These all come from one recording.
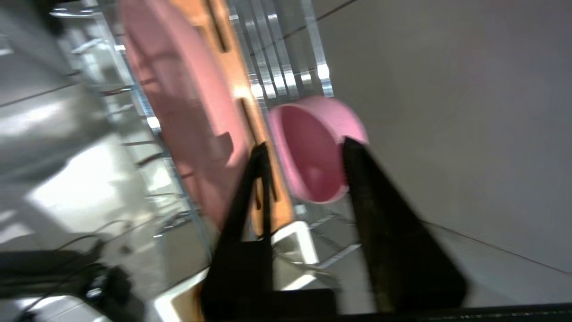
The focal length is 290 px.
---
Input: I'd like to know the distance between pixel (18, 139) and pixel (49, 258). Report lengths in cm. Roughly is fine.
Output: 30 cm.
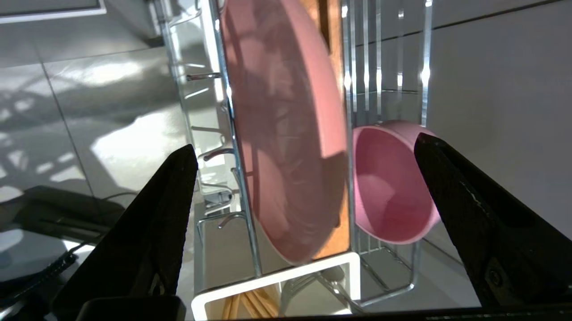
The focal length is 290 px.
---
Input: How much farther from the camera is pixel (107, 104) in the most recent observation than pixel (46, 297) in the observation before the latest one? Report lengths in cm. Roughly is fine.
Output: 24 cm.
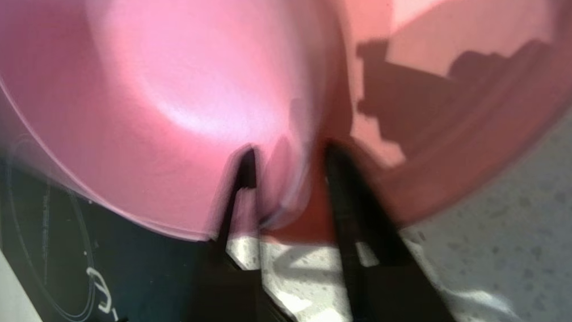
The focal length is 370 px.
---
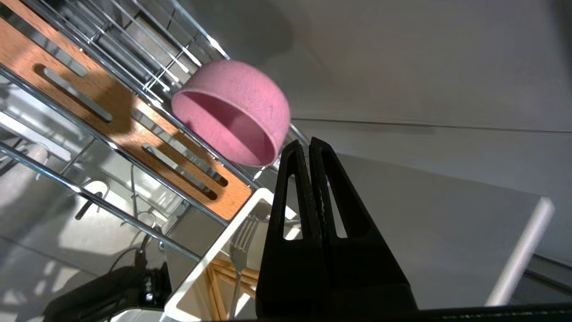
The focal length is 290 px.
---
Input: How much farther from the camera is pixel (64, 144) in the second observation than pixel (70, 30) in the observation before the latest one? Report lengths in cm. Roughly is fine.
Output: 57 cm.
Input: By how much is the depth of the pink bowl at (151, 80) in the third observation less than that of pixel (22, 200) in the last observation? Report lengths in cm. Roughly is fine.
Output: 58 cm.
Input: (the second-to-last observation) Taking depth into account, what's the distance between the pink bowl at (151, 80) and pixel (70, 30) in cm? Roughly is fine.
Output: 4 cm.
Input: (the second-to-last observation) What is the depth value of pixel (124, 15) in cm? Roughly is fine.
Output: 17 cm.
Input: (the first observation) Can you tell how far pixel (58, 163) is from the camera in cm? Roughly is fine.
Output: 75 cm.
